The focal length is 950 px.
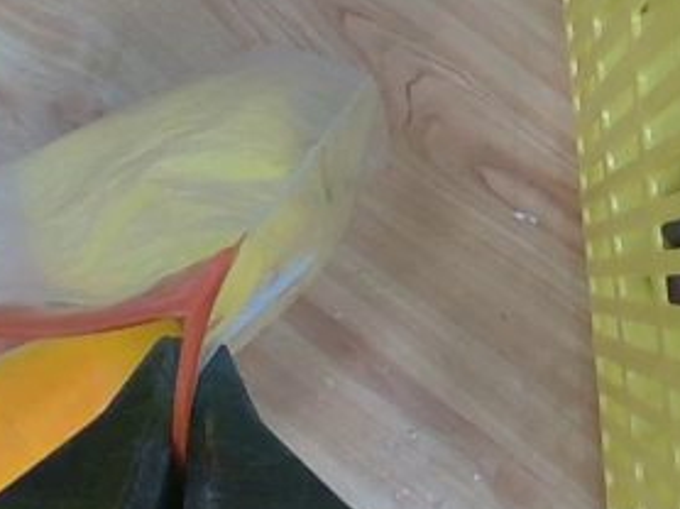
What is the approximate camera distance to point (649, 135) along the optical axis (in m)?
0.275

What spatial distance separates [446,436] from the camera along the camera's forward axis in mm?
388

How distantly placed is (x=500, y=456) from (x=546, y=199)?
104mm

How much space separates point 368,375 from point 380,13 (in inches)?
5.84

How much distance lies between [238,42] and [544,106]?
127 millimetres

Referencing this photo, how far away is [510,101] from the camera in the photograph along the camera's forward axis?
39.6 cm

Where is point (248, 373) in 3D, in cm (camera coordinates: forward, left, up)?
(38.7, 3.8, -4.8)

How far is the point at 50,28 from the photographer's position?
0.391 meters

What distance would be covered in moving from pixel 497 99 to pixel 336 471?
16.4 centimetres

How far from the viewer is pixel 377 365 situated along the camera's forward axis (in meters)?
0.389

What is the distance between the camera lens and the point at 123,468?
0.302 feet

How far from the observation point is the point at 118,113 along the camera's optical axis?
38.3cm

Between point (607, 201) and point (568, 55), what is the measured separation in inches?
3.30

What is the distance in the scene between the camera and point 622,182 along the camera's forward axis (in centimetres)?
30.8

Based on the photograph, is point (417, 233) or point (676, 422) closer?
point (676, 422)

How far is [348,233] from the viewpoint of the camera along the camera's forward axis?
1.282 ft

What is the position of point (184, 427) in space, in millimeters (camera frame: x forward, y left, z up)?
(106, 18, -19)

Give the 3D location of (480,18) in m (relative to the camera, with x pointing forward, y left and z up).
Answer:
(0.397, -0.057, 0.097)

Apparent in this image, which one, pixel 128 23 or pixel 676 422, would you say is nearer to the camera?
pixel 676 422

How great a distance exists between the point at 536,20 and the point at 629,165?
121mm
